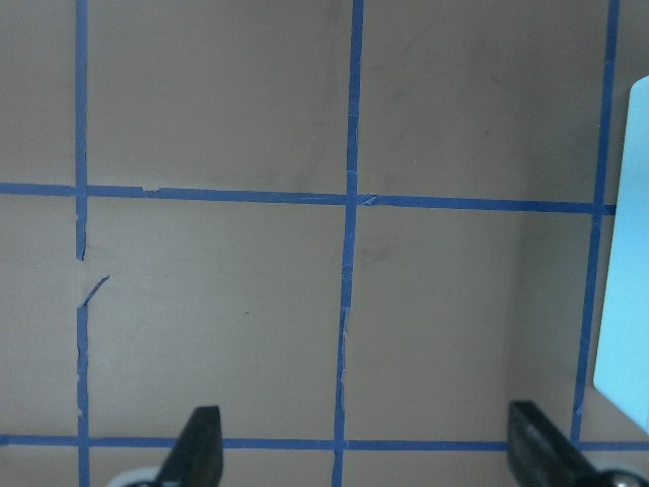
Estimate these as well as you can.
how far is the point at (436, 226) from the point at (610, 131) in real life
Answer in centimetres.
about 18.8 centimeters
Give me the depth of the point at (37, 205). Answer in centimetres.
about 42.5 centimeters
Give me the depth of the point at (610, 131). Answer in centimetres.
about 44.3 centimeters
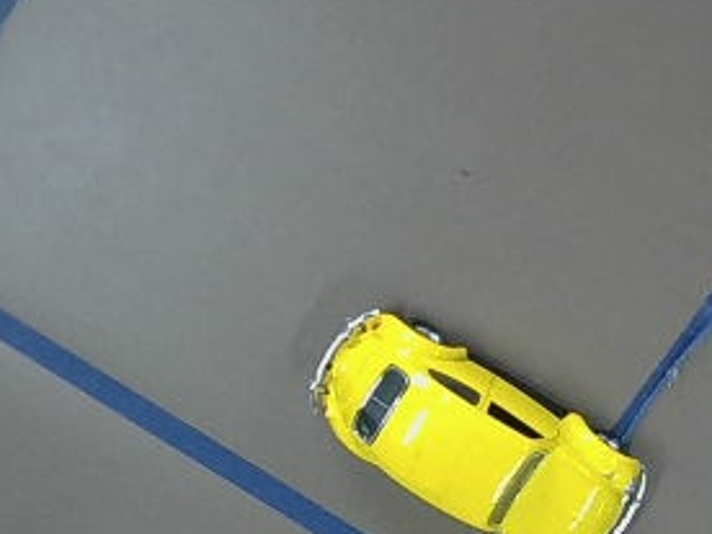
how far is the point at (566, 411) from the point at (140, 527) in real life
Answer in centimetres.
about 15.5 centimeters
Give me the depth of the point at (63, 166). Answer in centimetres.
about 41.2 centimeters
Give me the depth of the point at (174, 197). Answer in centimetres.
about 40.7 centimeters
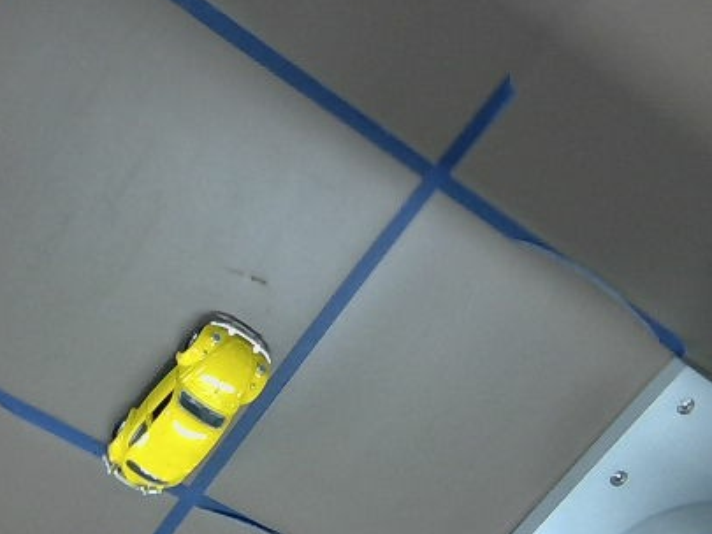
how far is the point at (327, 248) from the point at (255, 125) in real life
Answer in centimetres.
about 7.8 centimeters
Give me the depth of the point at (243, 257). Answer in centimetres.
about 43.8 centimeters
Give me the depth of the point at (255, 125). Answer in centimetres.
about 41.3 centimeters
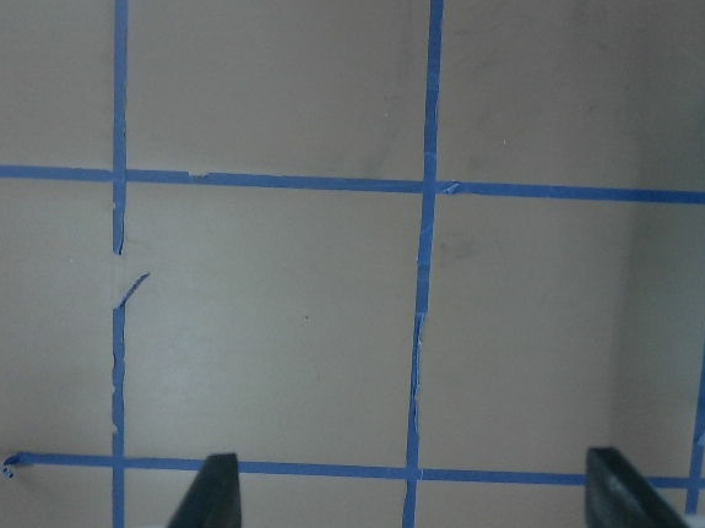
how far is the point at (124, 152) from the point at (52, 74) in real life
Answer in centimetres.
about 8.2 centimeters
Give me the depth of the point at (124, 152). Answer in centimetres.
about 45.3 centimeters
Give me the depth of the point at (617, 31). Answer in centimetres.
about 42.9 centimeters
